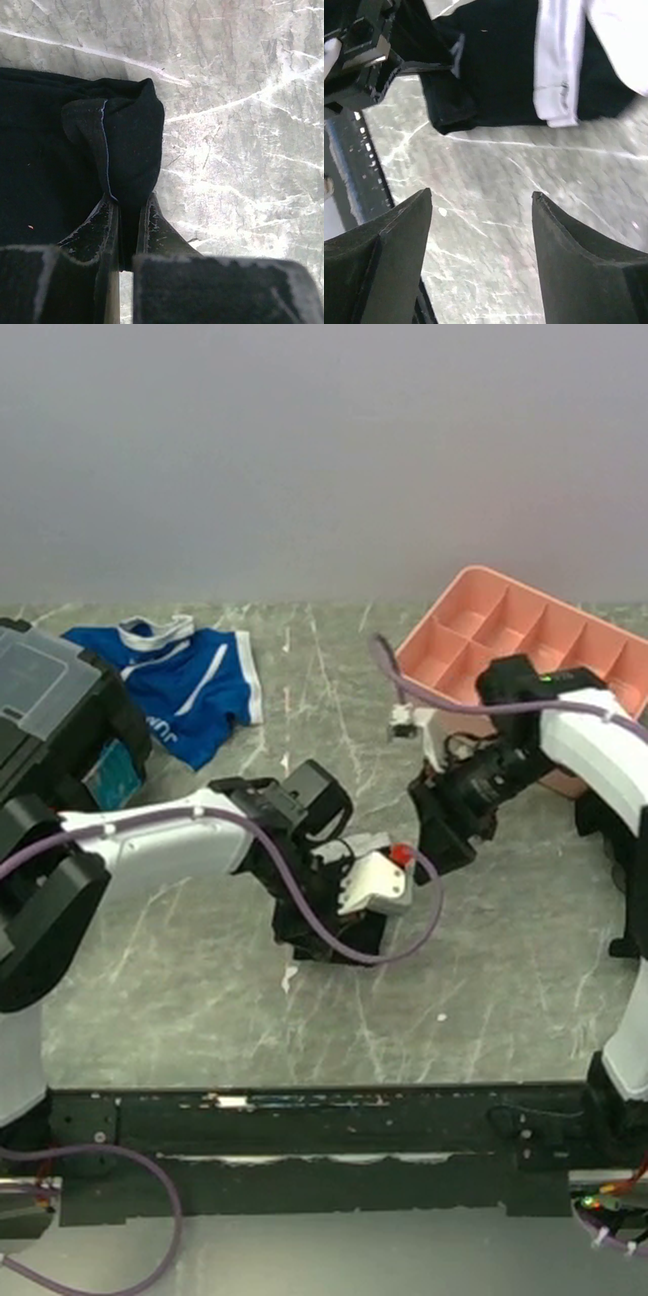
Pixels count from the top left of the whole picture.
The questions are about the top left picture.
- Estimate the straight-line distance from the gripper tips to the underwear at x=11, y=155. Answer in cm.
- 6 cm
